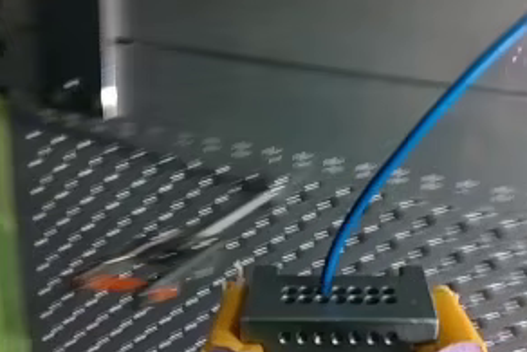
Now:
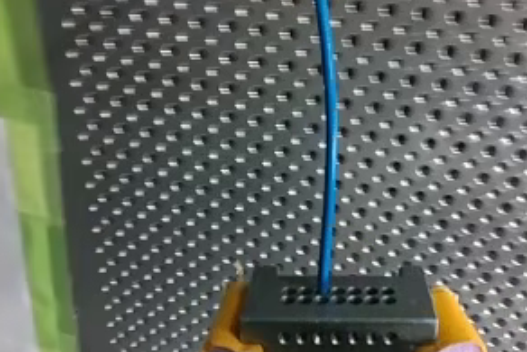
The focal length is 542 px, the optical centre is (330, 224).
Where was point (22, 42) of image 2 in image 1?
[7, 300]
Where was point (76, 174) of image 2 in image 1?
out of view
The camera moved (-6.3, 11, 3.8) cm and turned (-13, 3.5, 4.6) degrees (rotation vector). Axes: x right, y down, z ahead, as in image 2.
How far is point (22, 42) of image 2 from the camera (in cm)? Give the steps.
In image 1: (7, 300)
Lens distortion: small
With the camera's turn undone = (7, 300) rotated by (13, -3.5, -4.6) degrees = (-33, 205)
Parallax in y = 205 − 42 = 163 px
Pixels from centre = 205 − 224 = -19 px
Depth = (focal length × move down − pixels from centre × move ahead) / parallax = (542 × 11 − (-19) × 3.8) / 163 = (5962 − (-72.2)) / 163 = 6034.2 / 163 = 37.0 cm
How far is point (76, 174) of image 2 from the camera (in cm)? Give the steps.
In image 1: out of view, so can't triangulate
Depth by eye ≈ 42.2 cm
